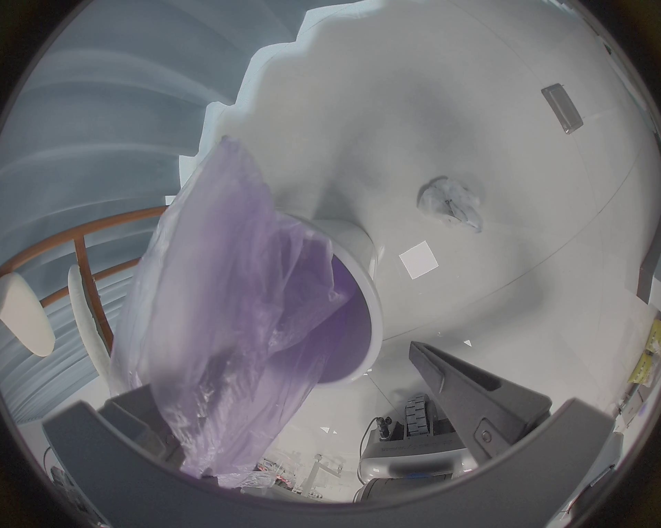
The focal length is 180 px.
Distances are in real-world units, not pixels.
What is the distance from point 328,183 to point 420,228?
0.687 ft

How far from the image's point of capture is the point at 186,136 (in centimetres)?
34.0

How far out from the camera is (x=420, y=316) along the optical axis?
1.233 ft

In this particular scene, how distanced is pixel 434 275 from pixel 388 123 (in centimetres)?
32.2

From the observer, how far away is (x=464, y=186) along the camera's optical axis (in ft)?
0.890

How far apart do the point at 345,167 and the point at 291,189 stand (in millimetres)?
132

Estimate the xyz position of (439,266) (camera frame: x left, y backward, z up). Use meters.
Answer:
(-0.227, -0.332, -0.003)

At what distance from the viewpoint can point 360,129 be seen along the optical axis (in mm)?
302

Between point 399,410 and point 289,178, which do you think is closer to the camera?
point 289,178

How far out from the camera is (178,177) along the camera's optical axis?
0.454 metres

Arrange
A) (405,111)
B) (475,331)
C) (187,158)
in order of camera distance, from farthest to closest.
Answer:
(187,158) > (475,331) > (405,111)

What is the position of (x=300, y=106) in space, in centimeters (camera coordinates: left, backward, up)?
(6.7, -32.0, 36.1)

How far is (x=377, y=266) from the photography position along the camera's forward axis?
376mm

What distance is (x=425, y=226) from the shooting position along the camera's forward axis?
1.048ft

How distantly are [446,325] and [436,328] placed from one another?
0.025 meters

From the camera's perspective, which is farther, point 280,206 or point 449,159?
point 280,206

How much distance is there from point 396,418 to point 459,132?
0.869m

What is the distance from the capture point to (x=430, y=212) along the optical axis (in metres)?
0.296

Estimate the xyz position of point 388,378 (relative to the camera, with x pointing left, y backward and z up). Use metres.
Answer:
(-0.177, -0.463, -0.345)

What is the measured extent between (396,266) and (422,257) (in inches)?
2.22

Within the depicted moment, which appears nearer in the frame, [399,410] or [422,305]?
[422,305]

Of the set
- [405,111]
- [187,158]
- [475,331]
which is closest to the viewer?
[405,111]

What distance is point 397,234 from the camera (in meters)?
0.343
